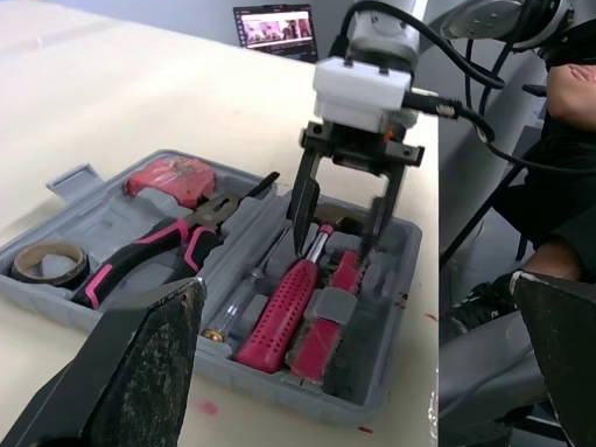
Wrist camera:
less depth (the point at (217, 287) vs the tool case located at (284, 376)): tool case located at (284, 376)
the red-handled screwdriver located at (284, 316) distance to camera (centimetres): 25.9
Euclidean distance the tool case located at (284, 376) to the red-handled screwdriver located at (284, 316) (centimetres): 4.1
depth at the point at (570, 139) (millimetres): 904
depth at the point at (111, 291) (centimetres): 26.6
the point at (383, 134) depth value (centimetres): 27.4
